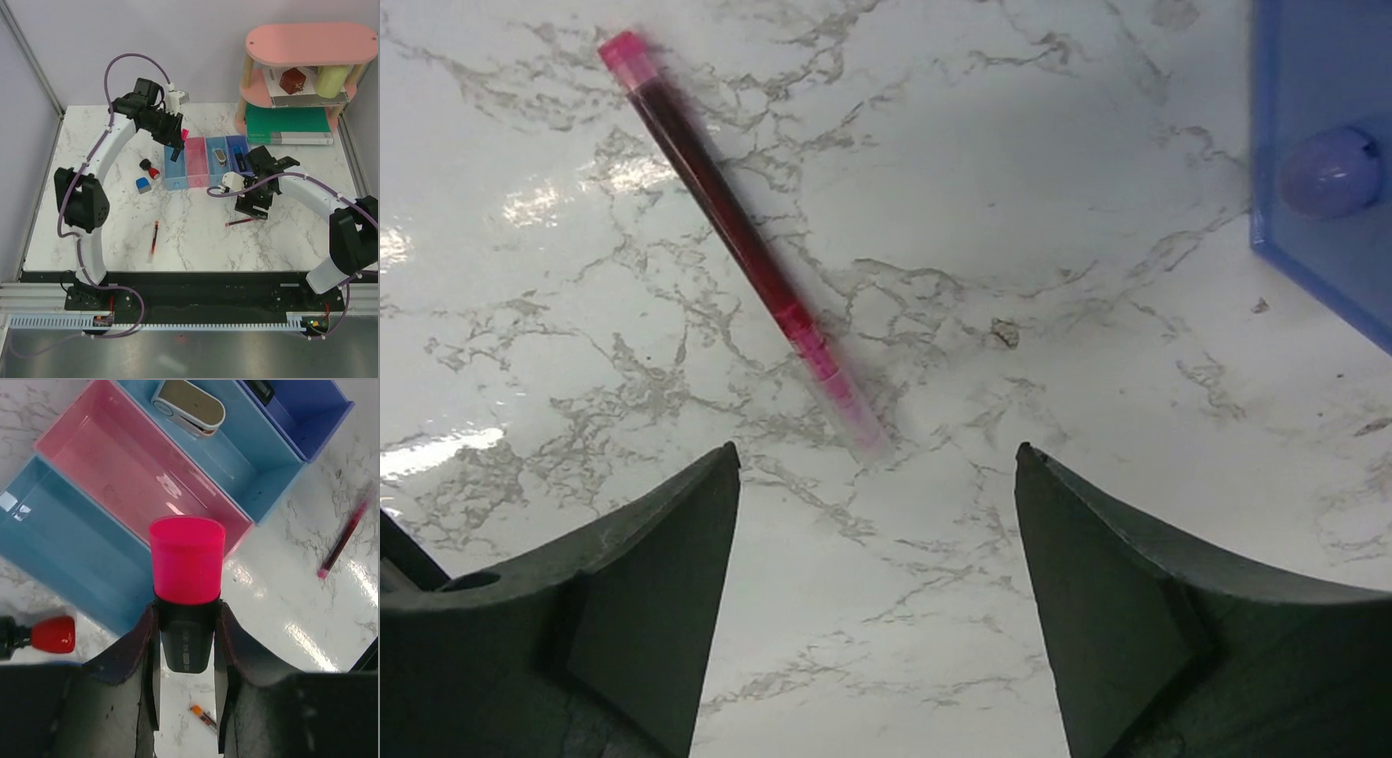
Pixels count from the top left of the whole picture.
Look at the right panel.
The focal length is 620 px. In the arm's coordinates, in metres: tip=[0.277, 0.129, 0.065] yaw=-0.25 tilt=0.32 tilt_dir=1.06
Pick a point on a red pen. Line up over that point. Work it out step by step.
Red pen: at (736, 237)
Going straight down, the gripper lands at: (861, 354)
Gap right in the picture ≈ -0.032 m
Gap up in the picture ≈ 0.042 m
Picture right, in the arm's axes = (cos(yaw), sin(yaw)) = (cos(-0.25), sin(-0.25)) = (0.969, -0.247)
Picture up, in the arm's axes = (-sin(yaw), cos(yaw)) = (0.247, 0.969)
Move = gap right × picture right + gap up × picture up = -0.032 × (0.969, -0.247) + 0.042 × (0.247, 0.969) = (-0.021, 0.049) m
Goal = tip + move = (0.277, 0.129) + (-0.021, 0.049) = (0.256, 0.178) m
Length of the move = √((-0.021)² + 0.049²) = 0.053 m
Lined up to begin with (within 0.02 m)? 0.053 ≥ 0.02, so no
